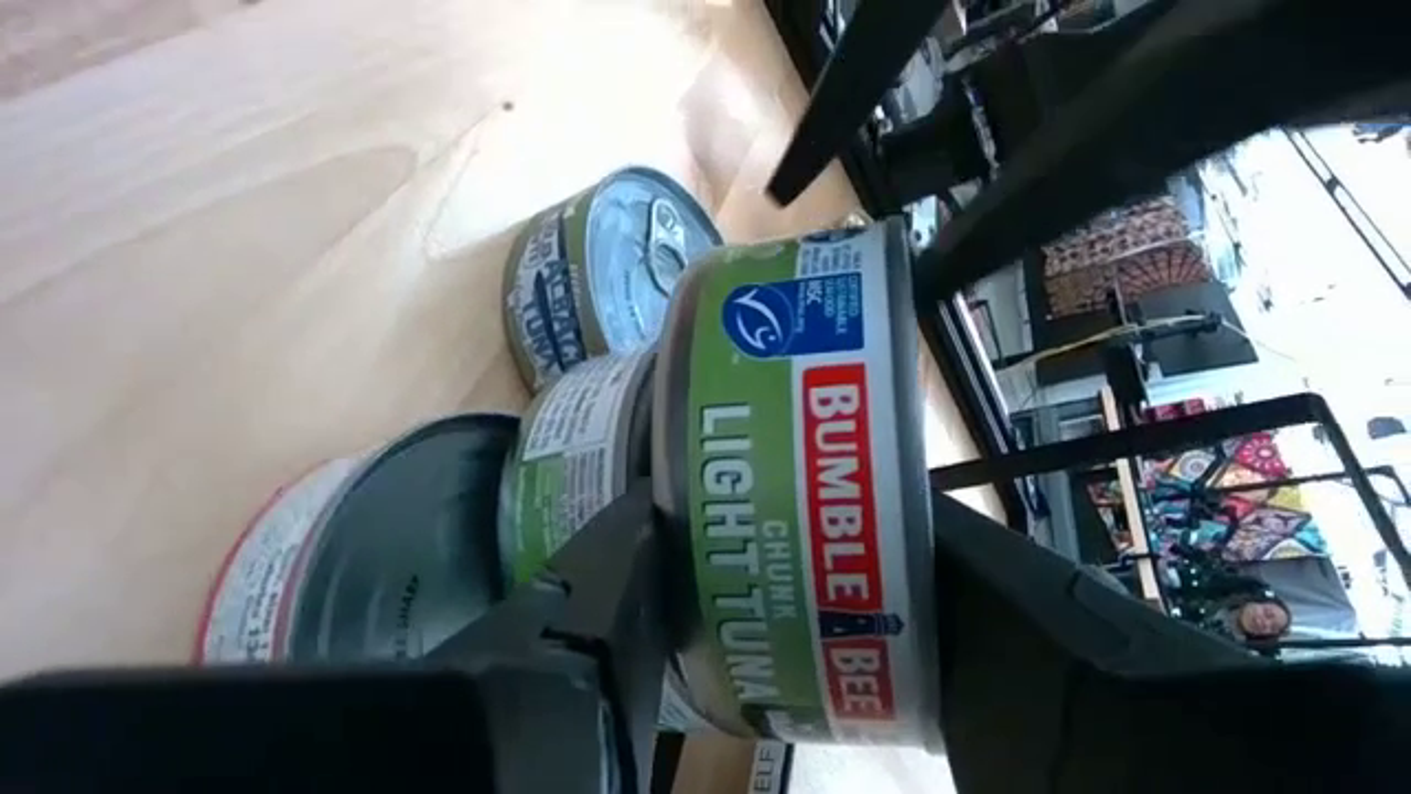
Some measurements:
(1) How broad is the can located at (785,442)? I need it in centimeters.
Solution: Roughly 3.2 centimeters.
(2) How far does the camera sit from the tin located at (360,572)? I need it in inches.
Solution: Maybe 4.6 inches.
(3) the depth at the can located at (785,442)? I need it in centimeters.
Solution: Its depth is about 8.6 centimeters.
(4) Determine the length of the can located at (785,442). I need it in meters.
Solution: Approximately 0.067 meters.
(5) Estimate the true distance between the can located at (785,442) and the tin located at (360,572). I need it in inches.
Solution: The distance is about 3.0 inches.
